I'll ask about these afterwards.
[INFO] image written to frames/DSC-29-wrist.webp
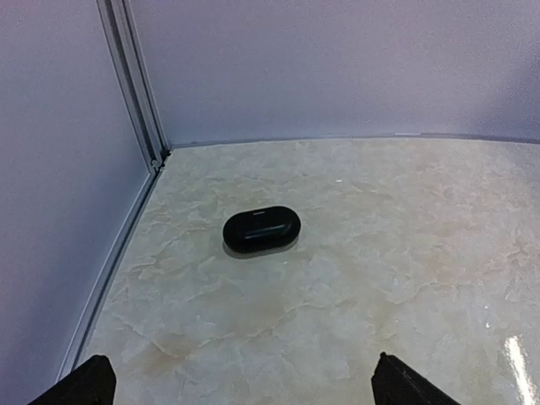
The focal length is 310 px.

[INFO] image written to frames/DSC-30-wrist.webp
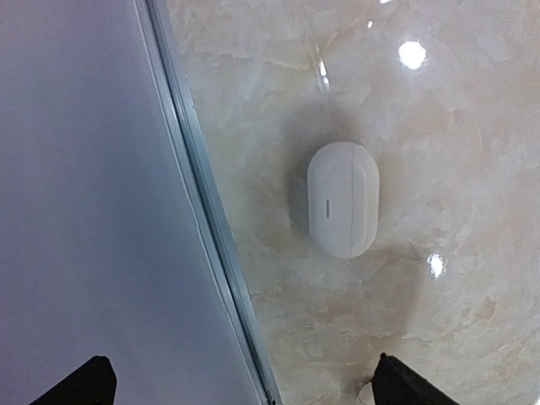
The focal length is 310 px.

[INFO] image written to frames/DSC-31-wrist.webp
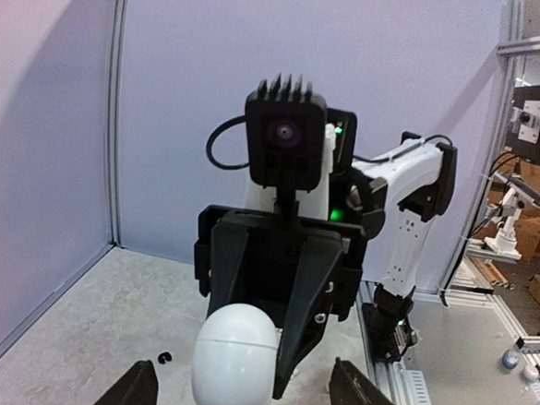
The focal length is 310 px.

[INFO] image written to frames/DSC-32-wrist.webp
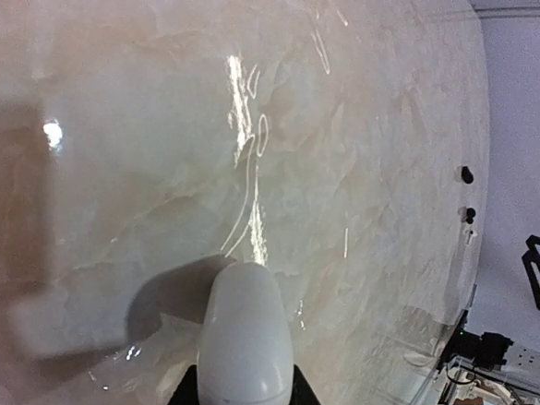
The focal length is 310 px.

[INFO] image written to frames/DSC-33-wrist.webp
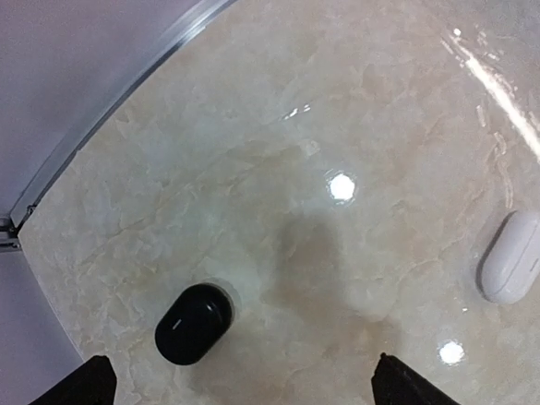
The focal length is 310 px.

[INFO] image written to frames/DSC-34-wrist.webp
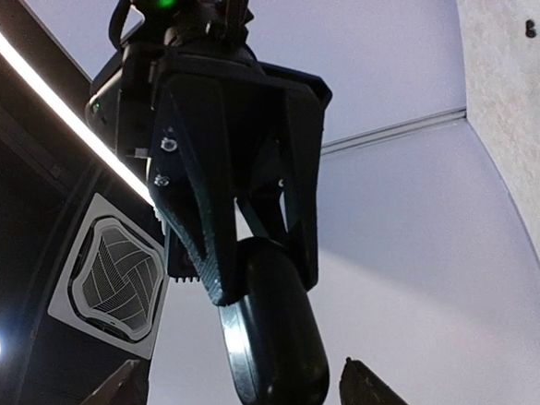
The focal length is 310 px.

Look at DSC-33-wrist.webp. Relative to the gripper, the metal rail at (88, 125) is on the left.
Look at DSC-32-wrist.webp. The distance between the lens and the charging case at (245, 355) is 7 cm.
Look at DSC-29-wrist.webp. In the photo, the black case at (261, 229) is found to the right of the gripper.
